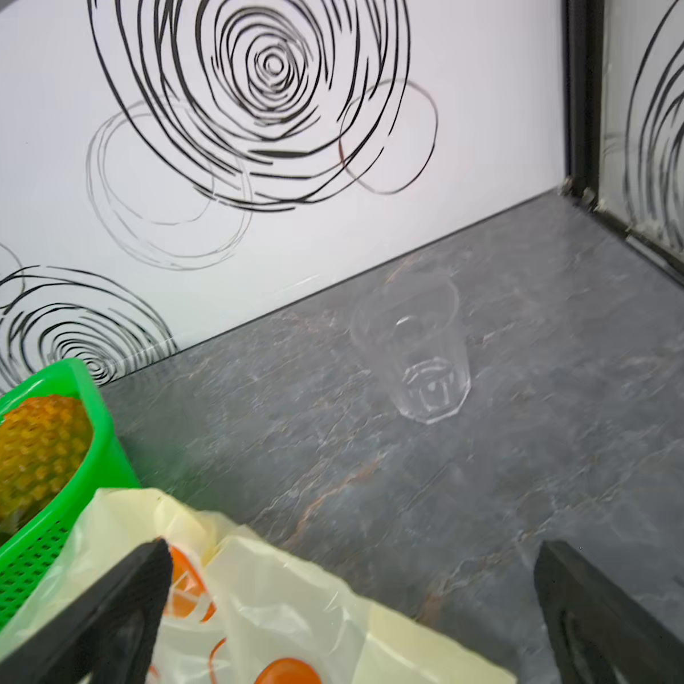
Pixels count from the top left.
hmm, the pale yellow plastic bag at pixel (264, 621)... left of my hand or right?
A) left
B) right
A
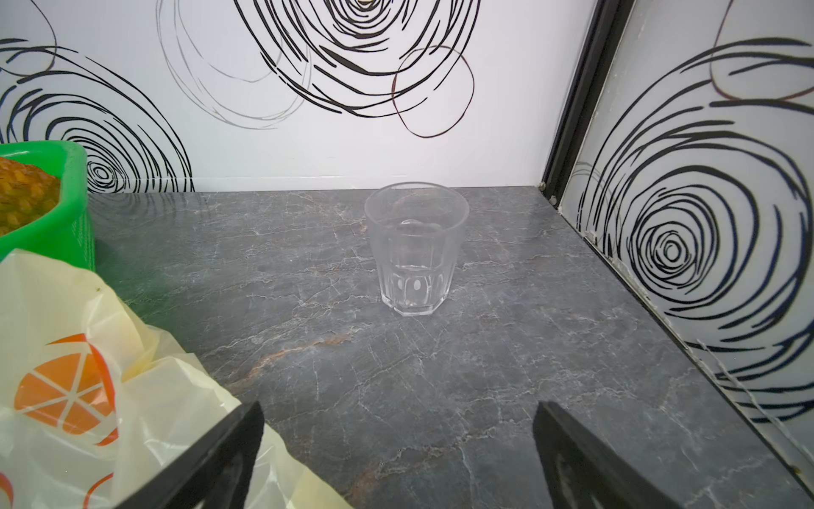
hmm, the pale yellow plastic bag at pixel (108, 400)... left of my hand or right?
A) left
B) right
A
